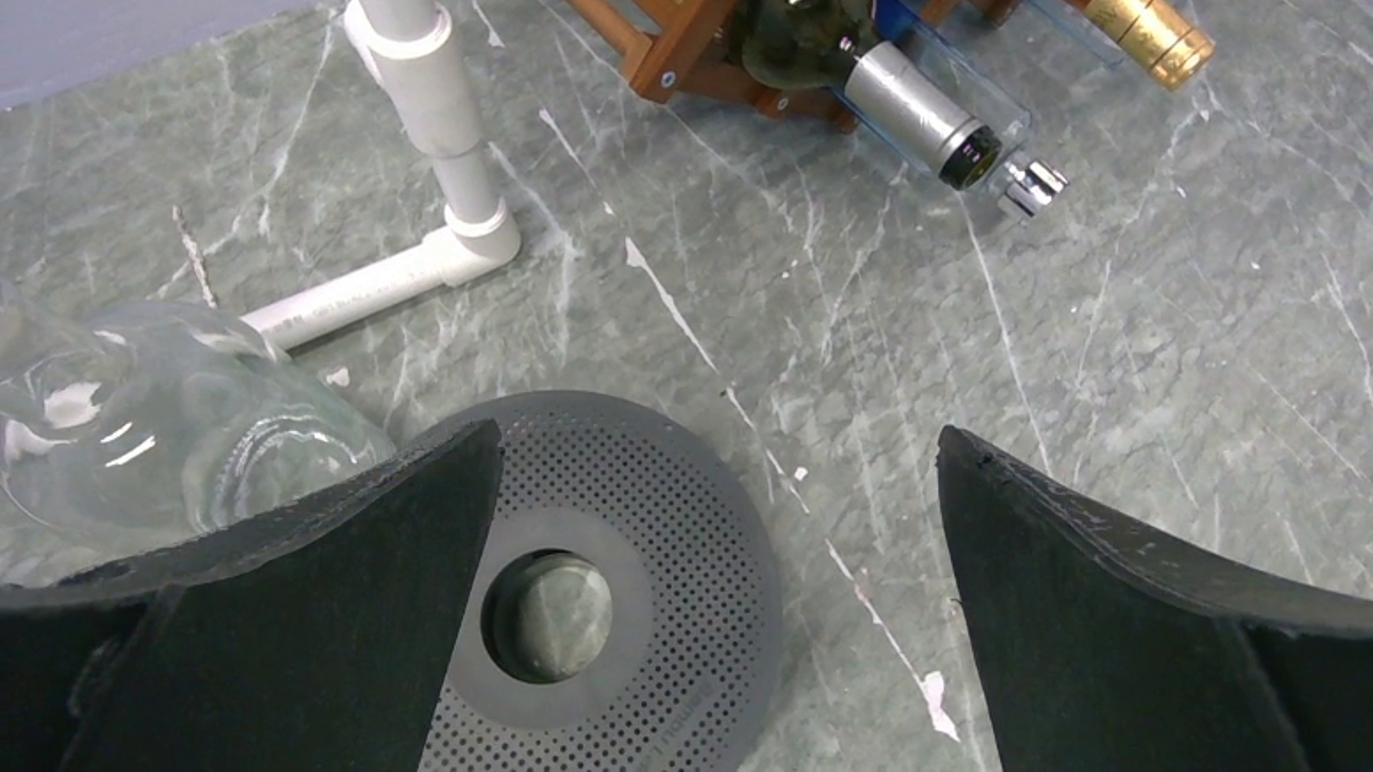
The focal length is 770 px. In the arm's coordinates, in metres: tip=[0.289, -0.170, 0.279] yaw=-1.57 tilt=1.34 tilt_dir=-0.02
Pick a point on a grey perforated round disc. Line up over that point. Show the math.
Grey perforated round disc: pixel (621, 493)
Going straight down, the gripper lands at: (697, 592)
Error right in the image ~ -0.036 m
Error up in the image ~ 0.041 m
Image right, in the arm's axes = (cos(yaw), sin(yaw)) = (cos(-1.57), sin(-1.57)) = (0.001, -1.000)
Image up, in the arm's axes = (-sin(yaw), cos(yaw)) = (1.000, 0.001)
Move = error right * image right + error up * image up = -0.036 * (0.001, -1.000) + 0.041 * (1.000, 0.001) = (0.041, 0.036) m
Target = tip + move = (0.289, -0.170) + (0.041, 0.036) = (0.330, -0.134) m
Length of the move = sqrt(0.041**2 + 0.036**2) = 0.055 m
Lined up already (within 0.02 m)? 0.055 >= 0.02, so no
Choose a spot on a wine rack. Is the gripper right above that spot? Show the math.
Wine rack: pixel (674, 57)
Going straight down, the gripper lands at: (697, 592)
Error right in the image ~ -0.019 m
Error up in the image ~ 0.195 m
Image right, in the arm's axes = (cos(yaw), sin(yaw)) = (cos(-1.57), sin(-1.57)) = (0.001, -1.000)
Image up, in the arm's axes = (-sin(yaw), cos(yaw)) = (1.000, 0.001)
Move = error right * image right + error up * image up = -0.019 * (0.001, -1.000) + 0.195 * (1.000, 0.001) = (0.195, 0.019) m
Target = tip + move = (0.289, -0.170) + (0.195, 0.019) = (0.484, -0.151) m
Length of the move = sqrt(0.195**2 + 0.019**2) = 0.196 m
Lined up (within 0.02 m)? 0.196 >= 0.02, so no
